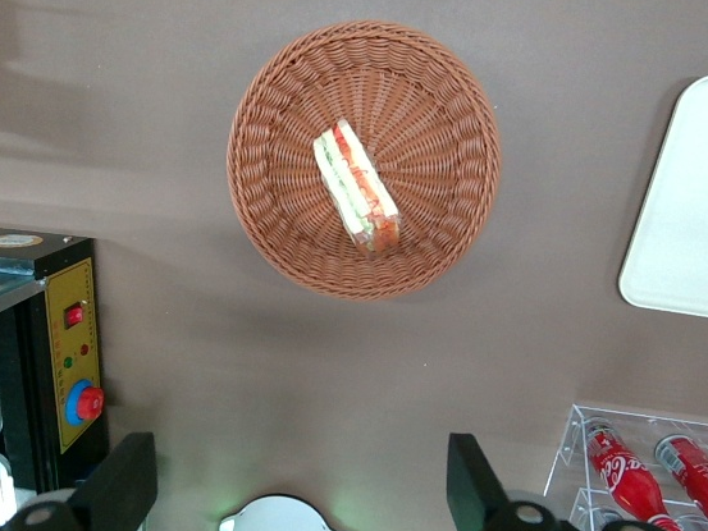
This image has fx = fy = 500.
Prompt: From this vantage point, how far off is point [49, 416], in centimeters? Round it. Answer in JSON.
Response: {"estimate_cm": 56}

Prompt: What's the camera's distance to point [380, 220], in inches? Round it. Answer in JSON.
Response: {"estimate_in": 19}

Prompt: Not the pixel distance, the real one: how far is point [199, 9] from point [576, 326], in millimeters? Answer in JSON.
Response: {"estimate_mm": 584}

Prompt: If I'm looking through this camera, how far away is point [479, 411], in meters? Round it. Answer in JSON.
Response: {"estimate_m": 0.67}

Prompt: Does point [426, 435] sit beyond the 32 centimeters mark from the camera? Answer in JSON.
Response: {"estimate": true}

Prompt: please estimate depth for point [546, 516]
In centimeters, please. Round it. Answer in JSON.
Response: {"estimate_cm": 10}

